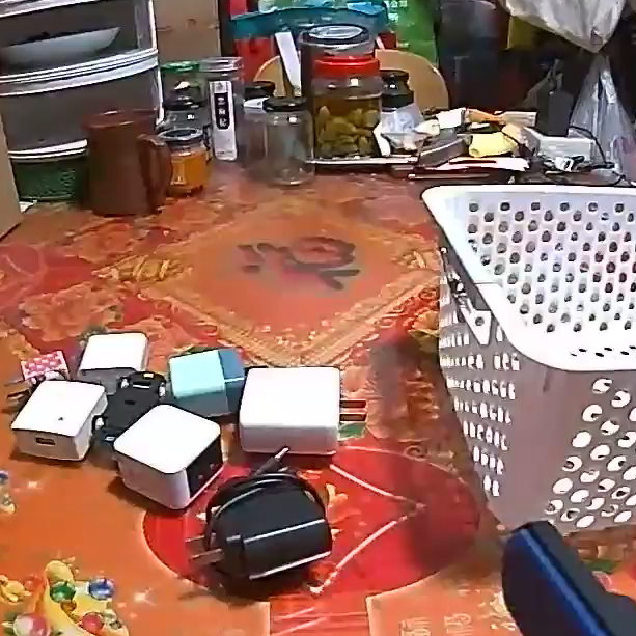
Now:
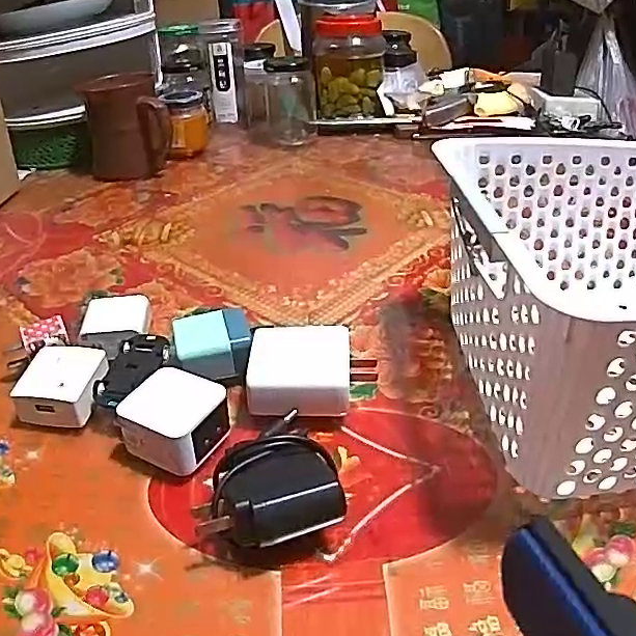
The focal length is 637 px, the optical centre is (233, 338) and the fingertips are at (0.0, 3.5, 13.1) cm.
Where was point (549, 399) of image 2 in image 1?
[527, 444]
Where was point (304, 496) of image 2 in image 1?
[292, 531]
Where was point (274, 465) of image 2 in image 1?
[264, 501]
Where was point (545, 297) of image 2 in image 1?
[524, 347]
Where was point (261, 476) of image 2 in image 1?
[252, 512]
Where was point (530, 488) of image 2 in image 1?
[510, 525]
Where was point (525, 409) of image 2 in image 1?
[505, 451]
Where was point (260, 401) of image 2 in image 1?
[253, 438]
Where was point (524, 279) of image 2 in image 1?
[505, 330]
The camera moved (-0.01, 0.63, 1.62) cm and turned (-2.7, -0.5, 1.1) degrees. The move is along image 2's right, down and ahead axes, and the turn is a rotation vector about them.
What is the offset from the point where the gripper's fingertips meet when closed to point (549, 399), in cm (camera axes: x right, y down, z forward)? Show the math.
Same point in image 1: (527, 444)
Lens distortion: too large to triangulate
Estimated depth ~ 27.8 cm
Right of the camera ~ 15.1 cm
Down from the camera ~ 3.0 cm
Offset = (right, down, depth) - fingertips = (15.1, 3.0, 27.8) - (0.0, 3.5, 13.1) = (15.1, -0.5, 14.7) cm
Would the fingertips close on that exact spot? no
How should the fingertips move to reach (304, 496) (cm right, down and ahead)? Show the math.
Same point in image 1: (292, 531)
Lens distortion: small
With the camera's turn undone = (292, 531) rotated by (2.7, 0.5, -1.1) degrees = (300, 498)
Disparity in x = 300 - 304 = -4 px, too small to triangulate
Estimated depth ~ 30.1 cm
Right of the camera ~ 3.4 cm
Down from the camera ~ 7.7 cm
Offset = (right, down, depth) - fingertips = (3.4, 7.7, 30.1) - (0.0, 3.5, 13.1) = (3.4, 4.2, 17.0) cm
Would the fingertips close on that exact spot? no
